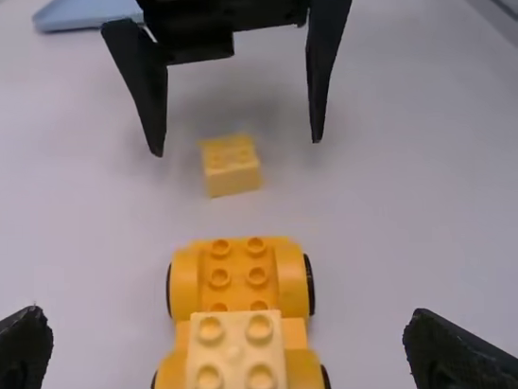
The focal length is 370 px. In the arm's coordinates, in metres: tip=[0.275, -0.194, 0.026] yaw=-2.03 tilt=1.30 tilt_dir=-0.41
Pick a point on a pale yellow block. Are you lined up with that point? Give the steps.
Pale yellow block: at (235, 356)
Where the gripper would land if lowered straight down: (240, 374)
Gap right in the image ≈ -0.001 m
Gap up in the image ≈ 0.005 m
Image right, in the arm's axes = (cos(yaw), sin(yaw)) = (cos(-2.03), sin(-2.03)) = (-0.443, -0.896)
Image up, in the arm's axes = (-sin(yaw), cos(yaw)) = (0.896, -0.443)
Move = gap right * image right + gap up * image up = -0.001 * (-0.443, -0.896) + 0.005 * (0.896, -0.443) = (0.005, -0.001) m
New position = tip + move = (0.275, -0.194) + (0.005, -0.001) = (0.280, -0.195) m
Length of the move = sqrt(0.005^2 + (-0.001)^2) = 0.005 m
Lined up (within 0.02 m)? 0.005 < 0.02, so yes
